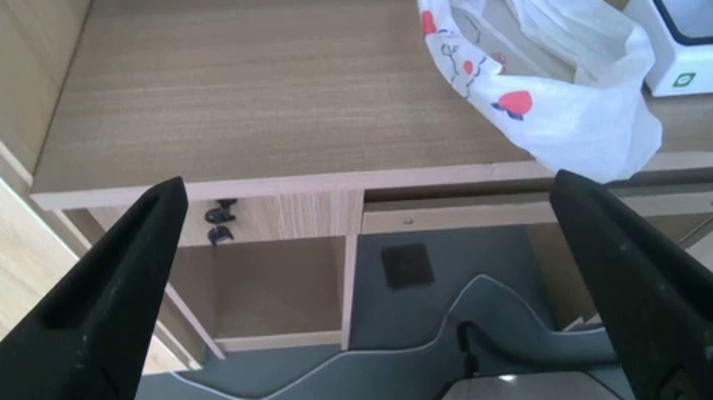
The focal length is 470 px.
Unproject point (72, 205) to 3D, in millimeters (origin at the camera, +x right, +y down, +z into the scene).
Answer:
(-273, 5, 436)

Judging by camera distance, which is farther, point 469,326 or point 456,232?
point 456,232

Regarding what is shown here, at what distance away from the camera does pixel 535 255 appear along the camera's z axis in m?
1.213

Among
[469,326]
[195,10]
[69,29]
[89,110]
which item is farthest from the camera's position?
[469,326]

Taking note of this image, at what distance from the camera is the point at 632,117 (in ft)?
1.411

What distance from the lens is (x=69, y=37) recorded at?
524 mm

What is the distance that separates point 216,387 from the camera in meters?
0.996

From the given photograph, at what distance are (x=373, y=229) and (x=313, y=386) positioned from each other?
57.7 cm

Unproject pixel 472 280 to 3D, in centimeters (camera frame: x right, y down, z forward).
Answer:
(27.9, 19.8, 116.5)

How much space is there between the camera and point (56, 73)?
490mm

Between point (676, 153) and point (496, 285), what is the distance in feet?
2.357

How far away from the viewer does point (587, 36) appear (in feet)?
1.797

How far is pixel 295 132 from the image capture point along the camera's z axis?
0.476 metres

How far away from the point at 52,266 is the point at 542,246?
1032 millimetres

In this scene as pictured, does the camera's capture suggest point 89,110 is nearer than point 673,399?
No

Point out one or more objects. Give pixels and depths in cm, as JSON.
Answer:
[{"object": "pale wooden counter", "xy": [266, 87], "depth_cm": 50.9}]

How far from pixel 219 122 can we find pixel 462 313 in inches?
32.42

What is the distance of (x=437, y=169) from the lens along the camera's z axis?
1.520 feet
